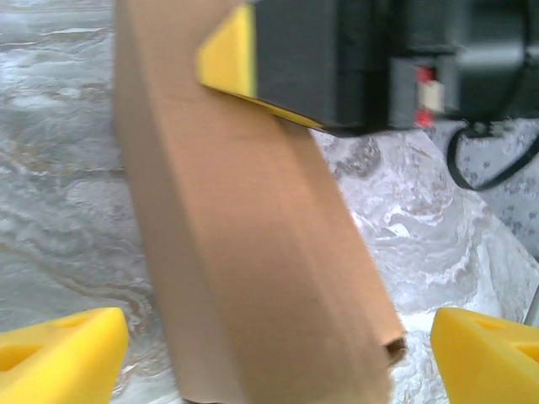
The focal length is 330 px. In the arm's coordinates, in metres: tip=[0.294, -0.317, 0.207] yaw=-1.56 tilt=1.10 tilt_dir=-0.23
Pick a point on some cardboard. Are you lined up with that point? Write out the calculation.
Cardboard: pixel (278, 311)
Spot straight below the gripper: (238, 348)
Gap right in the picture ≈ 0.011 m
Gap up in the picture ≈ 0.011 m
Picture right, in the arm's axes = (cos(yaw), sin(yaw)) = (cos(-1.56), sin(-1.56)) = (0.011, -1.000)
Picture up, in the arm's axes = (-sin(yaw), cos(yaw)) = (1.000, 0.011)
Move = gap right × picture right + gap up × picture up = 0.011 × (0.011, -1.000) + 0.011 × (1.000, 0.011) = (0.011, -0.011) m
New position = tip + move = (0.294, -0.317) + (0.011, -0.011) = (0.305, -0.328) m
Length of the move = √(0.011² + (-0.011)²) = 0.016 m
Lined up (within 0.02 m)? 0.016 < 0.02, so yes
